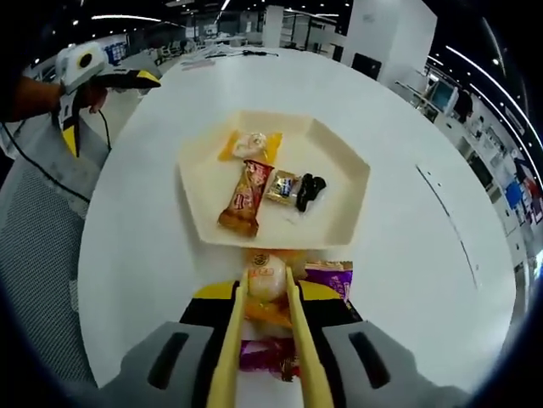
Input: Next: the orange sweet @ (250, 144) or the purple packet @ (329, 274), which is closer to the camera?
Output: the purple packet
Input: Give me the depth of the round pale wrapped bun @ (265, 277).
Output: ~124 mm
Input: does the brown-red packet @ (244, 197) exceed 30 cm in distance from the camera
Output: nope
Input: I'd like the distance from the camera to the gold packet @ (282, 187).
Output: ~183 mm
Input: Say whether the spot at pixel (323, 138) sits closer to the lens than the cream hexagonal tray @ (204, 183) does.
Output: nope
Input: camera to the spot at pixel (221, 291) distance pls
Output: ~87 mm
